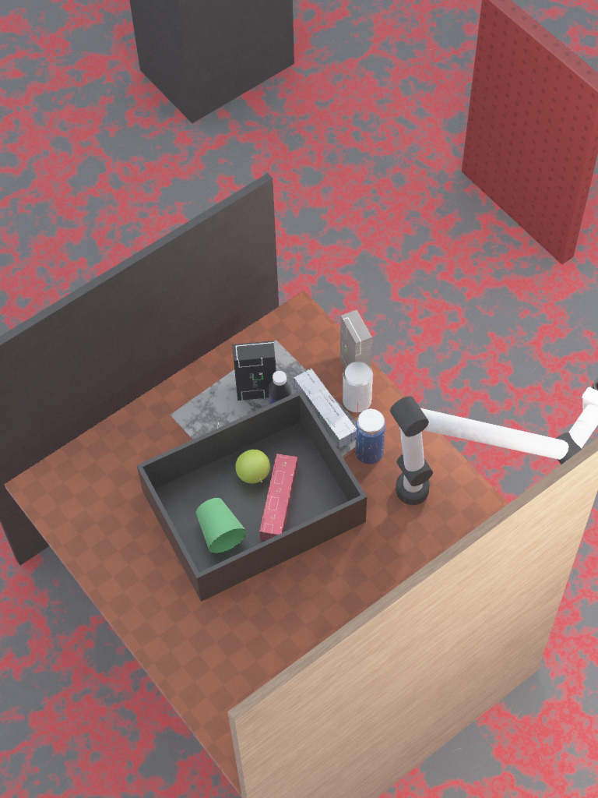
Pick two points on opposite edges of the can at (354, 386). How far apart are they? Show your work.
True size ≈ 6.4 cm
Edges: (342, 386), (371, 387)
Apparent size = √((371 − 342)² + (387 − 386)²) = 29 px
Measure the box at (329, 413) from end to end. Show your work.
True size ≈ 19.8 cm
Edges: (301, 374), (350, 441)
Apparent size = √((350 − 301)² + (441 − 374)²) = 83 px
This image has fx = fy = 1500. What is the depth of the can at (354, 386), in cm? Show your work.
Depth = focal length × true size ÷ apparent size = 1500 × 6.4 ÷ 29 = 331.0 cm
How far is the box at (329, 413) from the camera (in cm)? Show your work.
Depth = focal length × true size ÷ apparent size = 1500 × 19.8 ÷ 83 = 357.8 cm
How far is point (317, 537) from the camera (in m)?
3.224
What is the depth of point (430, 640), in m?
2.924
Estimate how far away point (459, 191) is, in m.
4.560
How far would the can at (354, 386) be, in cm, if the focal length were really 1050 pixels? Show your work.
Depth = focal length × true size ÷ apparent size = 1050 × 6.4 ÷ 29 = 231.7 cm
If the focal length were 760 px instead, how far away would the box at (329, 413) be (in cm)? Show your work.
Depth = focal length × true size ÷ apparent size = 760 × 19.8 ÷ 83 = 181.3 cm
